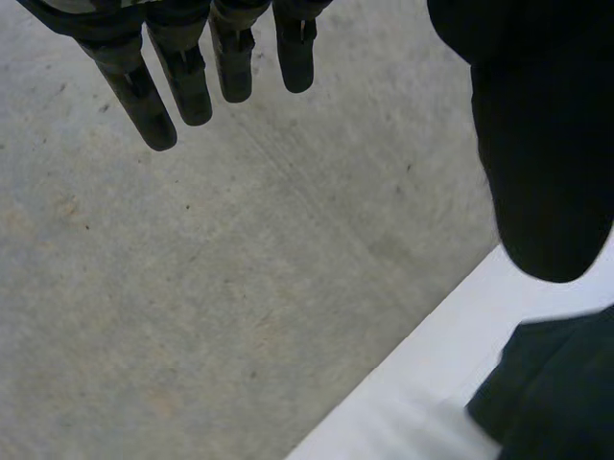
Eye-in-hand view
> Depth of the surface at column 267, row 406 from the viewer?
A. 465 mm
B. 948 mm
A
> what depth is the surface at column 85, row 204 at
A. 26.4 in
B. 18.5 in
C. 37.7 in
B
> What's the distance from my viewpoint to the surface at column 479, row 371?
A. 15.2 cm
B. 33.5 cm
B
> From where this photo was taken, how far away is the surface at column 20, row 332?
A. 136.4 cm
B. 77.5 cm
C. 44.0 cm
C
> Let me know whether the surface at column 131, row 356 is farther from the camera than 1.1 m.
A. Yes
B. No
B
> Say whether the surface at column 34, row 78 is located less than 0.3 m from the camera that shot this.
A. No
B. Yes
A
